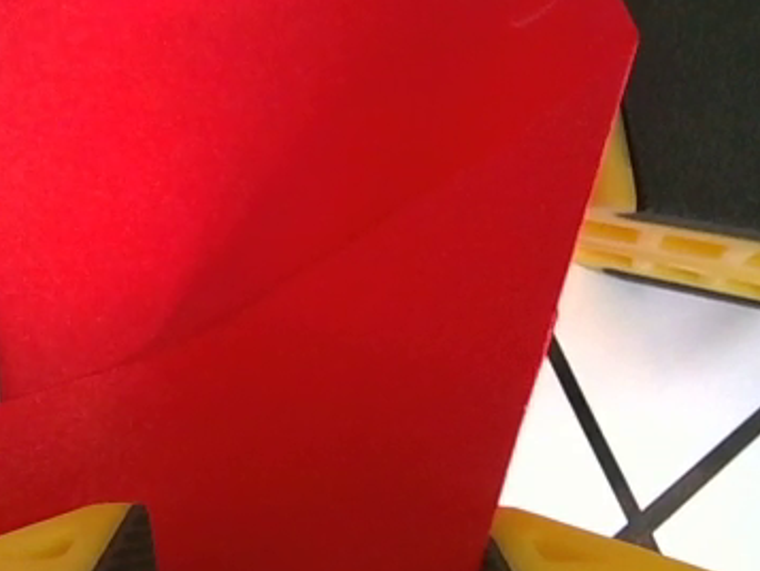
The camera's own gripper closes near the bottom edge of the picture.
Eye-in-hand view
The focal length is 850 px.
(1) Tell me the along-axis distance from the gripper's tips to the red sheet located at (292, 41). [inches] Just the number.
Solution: 2.6
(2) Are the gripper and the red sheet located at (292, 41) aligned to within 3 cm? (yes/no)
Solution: No
